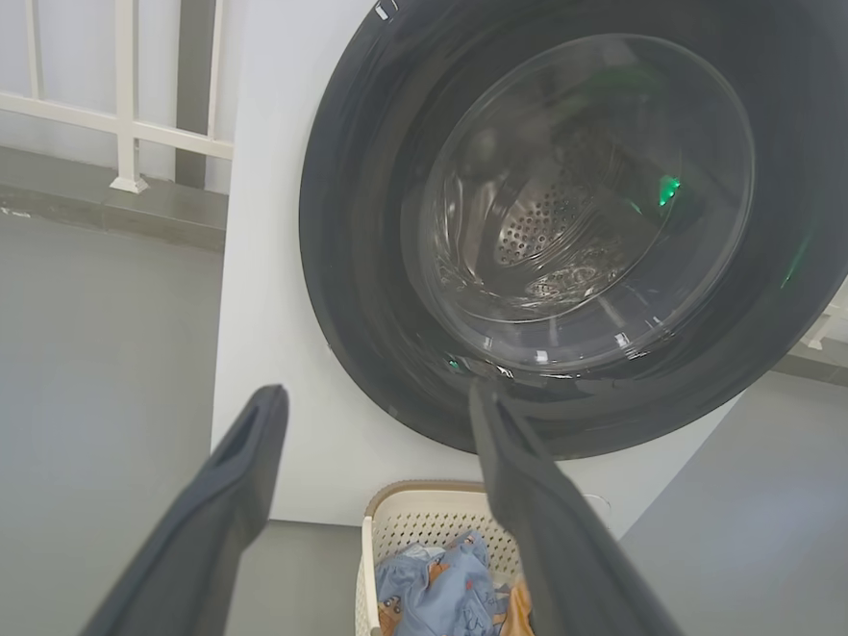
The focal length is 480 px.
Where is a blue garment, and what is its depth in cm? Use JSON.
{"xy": [445, 635], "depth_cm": 45.9}
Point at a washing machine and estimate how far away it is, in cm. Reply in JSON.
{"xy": [569, 164], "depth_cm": 42.6}
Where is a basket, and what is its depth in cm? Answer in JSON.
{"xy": [419, 512], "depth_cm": 56.0}
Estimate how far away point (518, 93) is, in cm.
36.9
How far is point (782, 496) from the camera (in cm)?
89.4
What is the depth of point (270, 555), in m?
0.563
